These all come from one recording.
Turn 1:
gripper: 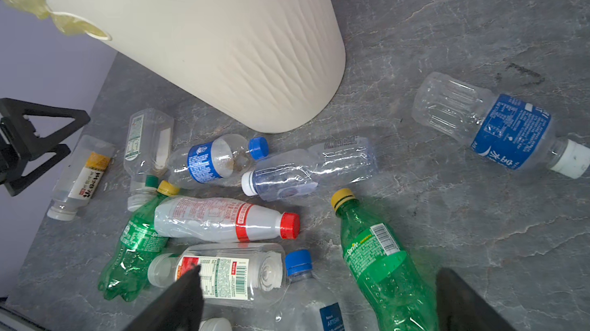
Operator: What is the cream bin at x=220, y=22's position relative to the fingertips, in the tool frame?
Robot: Left 8.0 centimetres, up 6.0 centimetres, forward 18.2 centimetres
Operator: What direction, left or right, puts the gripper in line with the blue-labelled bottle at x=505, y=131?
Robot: Right
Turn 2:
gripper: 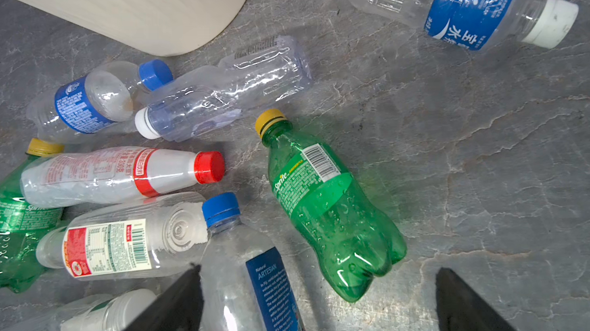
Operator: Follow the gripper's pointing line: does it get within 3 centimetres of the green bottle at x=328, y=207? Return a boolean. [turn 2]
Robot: False
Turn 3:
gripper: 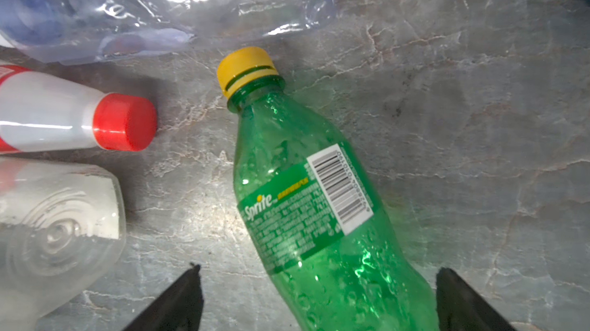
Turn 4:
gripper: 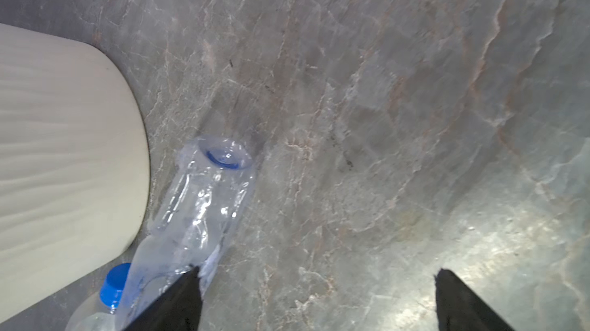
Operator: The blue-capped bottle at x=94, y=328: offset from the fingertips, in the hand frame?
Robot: Left 18.6 centimetres, down 15.5 centimetres, forward 7.4 centimetres
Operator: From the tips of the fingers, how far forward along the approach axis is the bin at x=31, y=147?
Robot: 9.1 centimetres
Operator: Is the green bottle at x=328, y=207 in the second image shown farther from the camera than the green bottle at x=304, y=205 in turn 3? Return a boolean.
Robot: True
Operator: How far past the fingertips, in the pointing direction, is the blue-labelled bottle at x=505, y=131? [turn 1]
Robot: 17.2 centimetres
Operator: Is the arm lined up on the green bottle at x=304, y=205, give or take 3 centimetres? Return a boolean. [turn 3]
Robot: True
